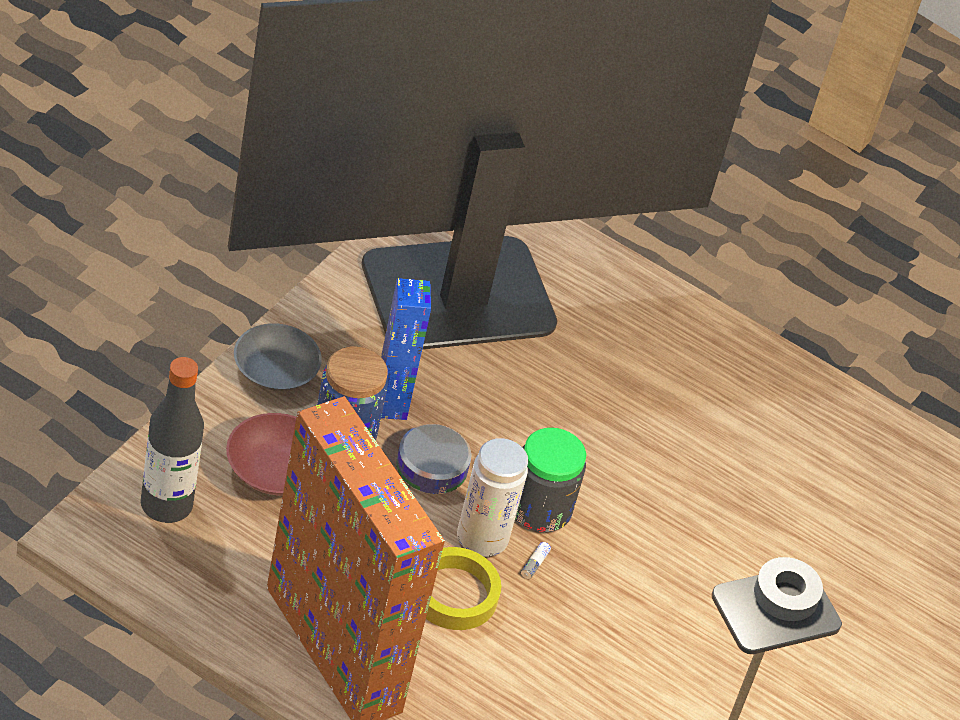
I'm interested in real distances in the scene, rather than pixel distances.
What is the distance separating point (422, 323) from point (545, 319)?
11.80 inches

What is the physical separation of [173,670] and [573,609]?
42.39 inches

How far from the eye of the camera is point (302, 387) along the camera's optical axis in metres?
3.36

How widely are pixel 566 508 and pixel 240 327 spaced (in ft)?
4.75

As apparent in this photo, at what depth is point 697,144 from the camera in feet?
11.21

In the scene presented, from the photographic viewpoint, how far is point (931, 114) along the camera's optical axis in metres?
5.24

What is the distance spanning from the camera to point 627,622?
3.20 m

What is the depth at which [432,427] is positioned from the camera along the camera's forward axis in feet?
10.84

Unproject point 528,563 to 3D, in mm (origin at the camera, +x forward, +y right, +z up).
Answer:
(3218, 55, -233)

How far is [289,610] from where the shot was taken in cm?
310.8

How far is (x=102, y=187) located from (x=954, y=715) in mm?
2077

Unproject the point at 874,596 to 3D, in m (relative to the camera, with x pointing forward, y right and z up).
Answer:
(3.286, 0.461, -0.276)

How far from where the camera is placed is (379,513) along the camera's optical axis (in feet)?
9.37

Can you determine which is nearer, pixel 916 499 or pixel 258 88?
pixel 258 88

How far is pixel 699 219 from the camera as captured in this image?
4.94 m

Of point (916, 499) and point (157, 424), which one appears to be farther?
point (916, 499)

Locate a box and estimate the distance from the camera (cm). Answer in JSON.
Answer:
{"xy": [353, 561], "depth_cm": 291.6}

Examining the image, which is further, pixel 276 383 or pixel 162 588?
pixel 276 383
